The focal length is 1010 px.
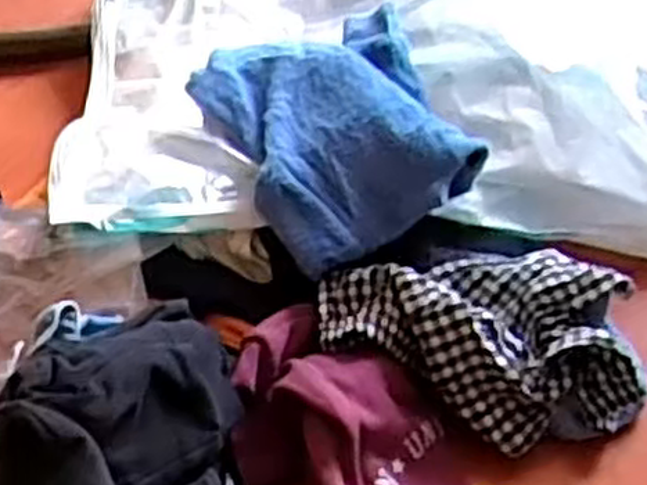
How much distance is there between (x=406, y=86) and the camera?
1.070 meters

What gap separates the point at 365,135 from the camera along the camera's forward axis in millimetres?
999

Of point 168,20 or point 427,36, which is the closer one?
point 427,36

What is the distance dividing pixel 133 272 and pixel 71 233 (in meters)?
0.106

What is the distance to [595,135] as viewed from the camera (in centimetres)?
108.7

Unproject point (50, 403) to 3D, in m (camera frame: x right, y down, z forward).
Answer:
(-0.207, 0.123, 0.755)

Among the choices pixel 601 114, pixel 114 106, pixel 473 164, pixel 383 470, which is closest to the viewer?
pixel 383 470

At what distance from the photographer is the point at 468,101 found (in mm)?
1107

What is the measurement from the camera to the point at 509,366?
90.7 cm

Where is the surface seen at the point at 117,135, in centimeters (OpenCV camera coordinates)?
(-25.1, -13.1, 121.3)

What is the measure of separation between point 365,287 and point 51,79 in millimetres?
620

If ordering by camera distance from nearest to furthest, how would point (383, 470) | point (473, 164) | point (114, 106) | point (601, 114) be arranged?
point (383, 470), point (473, 164), point (601, 114), point (114, 106)

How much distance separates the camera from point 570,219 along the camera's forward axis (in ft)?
3.500

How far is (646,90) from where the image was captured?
3.718 feet

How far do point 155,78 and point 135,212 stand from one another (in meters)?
0.345

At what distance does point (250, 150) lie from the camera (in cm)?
102.8

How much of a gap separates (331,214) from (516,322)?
202mm

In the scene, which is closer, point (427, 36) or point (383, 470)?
point (383, 470)

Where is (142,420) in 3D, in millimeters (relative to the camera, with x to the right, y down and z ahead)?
(-146, 143, 806)

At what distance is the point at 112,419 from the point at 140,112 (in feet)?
1.820

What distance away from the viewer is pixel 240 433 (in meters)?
0.955

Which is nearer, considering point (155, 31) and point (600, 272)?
point (600, 272)

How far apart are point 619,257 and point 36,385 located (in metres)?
0.664
